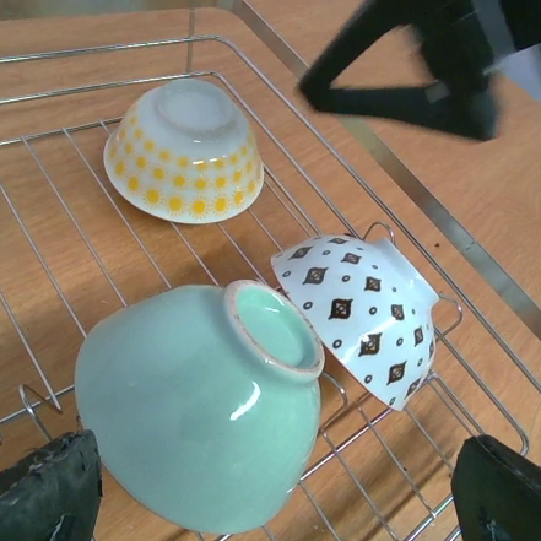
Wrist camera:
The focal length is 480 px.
width (the bowl at (180,156)):
0.11 meters
distance from camera to the bowl at (180,156):
0.32 meters
